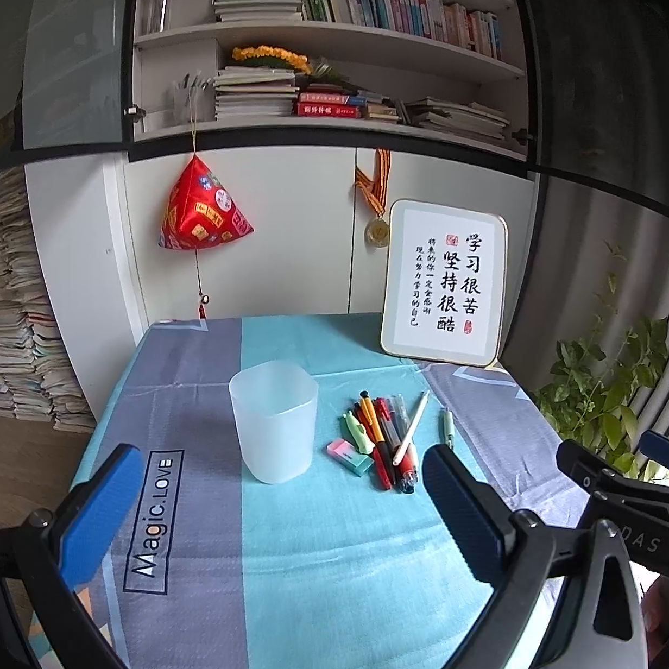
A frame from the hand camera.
With the gripper at the image centre, which of its sides is less likely to bump the red hanging ornament at pixel (204, 212), left or right? right
With only rightward moves allowed in the camera's view, which of the red hanging ornament at pixel (204, 212) or the pink-green eraser at pixel (349, 456) should be moved to close the gap between them? the red hanging ornament
